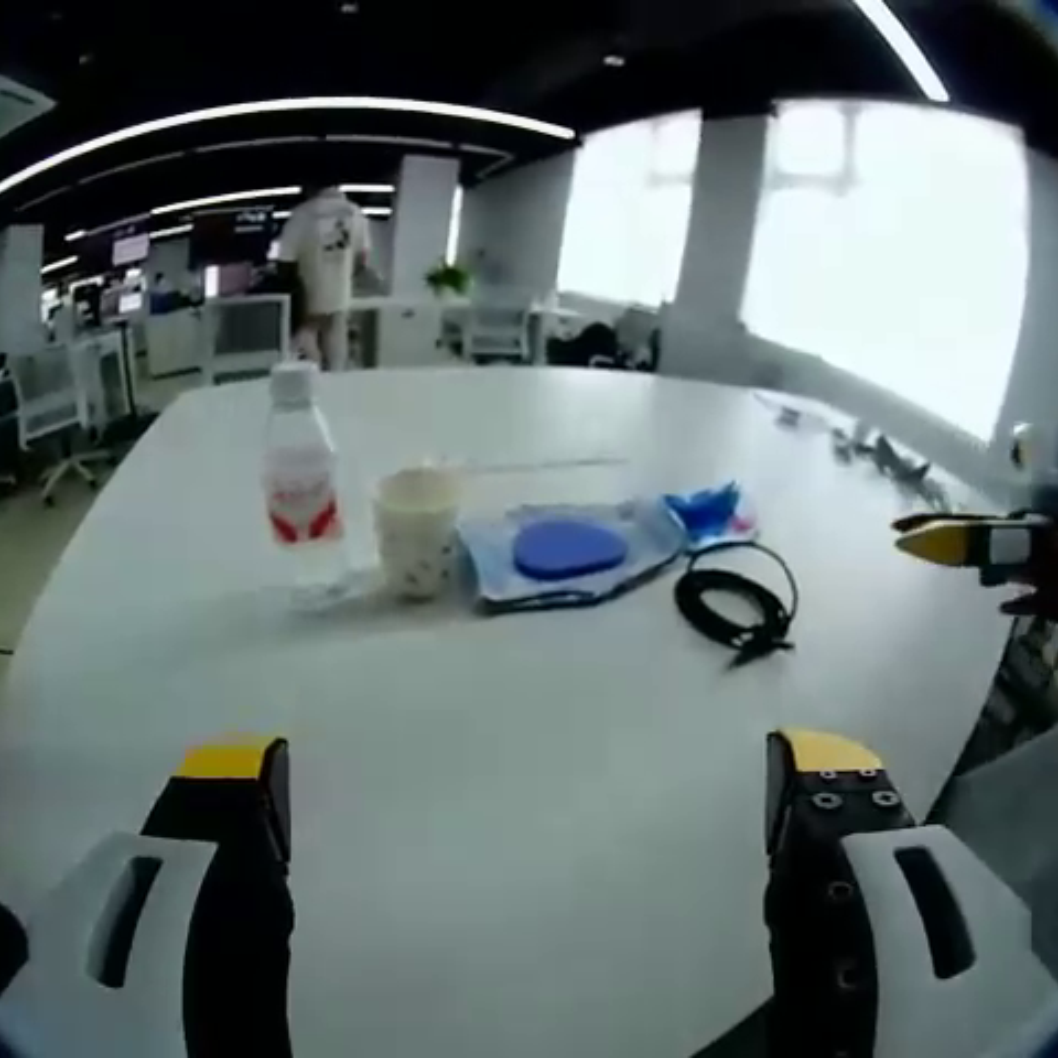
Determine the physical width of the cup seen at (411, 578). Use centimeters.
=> Looks like 5.5 cm.
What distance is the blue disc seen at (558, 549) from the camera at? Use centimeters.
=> Around 41.0 cm.
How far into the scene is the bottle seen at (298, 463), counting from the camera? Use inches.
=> 10.5 in, roughly.
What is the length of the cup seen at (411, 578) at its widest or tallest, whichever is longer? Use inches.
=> My estimate is 4.0 in.
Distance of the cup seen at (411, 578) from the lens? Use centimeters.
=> The depth is 34.2 cm.
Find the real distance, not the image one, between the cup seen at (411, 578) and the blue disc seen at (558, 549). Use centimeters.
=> Approximately 13.6 cm.
